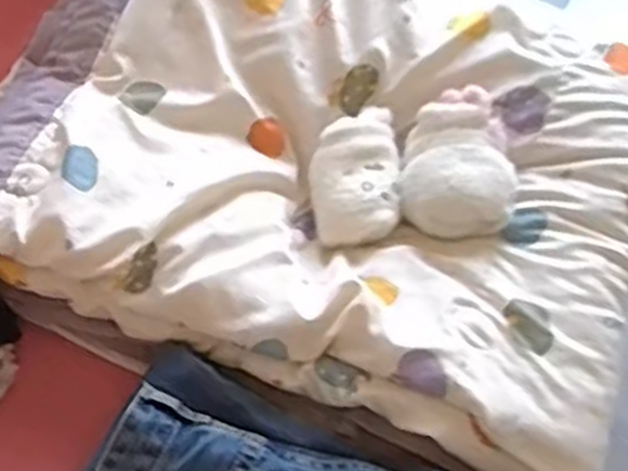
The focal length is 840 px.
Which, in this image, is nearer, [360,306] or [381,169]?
[360,306]

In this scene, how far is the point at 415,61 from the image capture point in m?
0.733

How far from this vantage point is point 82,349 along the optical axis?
0.669m

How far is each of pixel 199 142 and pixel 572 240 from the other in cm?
30.4

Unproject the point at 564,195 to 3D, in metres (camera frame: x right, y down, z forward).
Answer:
(0.198, -0.032, 0.718)

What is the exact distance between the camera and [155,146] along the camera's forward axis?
0.645 m

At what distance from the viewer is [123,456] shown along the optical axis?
0.555 m

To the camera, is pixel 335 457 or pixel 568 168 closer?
pixel 335 457

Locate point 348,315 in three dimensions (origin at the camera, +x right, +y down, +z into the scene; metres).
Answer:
(0.023, 0.058, 0.614)

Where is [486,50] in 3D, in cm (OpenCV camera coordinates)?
(14.2, -15.6, 74.4)

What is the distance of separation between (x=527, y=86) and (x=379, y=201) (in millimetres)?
173

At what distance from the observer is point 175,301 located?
0.604 m

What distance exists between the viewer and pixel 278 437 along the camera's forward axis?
0.600 metres

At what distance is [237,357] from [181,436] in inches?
3.35

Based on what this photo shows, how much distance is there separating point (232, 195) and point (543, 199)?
253 millimetres

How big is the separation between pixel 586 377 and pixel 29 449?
419 mm

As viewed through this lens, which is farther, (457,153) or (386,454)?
(457,153)

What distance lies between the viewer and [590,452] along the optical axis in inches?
24.65

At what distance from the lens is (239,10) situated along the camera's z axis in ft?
2.370

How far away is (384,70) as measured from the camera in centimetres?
73.4

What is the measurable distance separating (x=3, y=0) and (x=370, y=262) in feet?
1.670
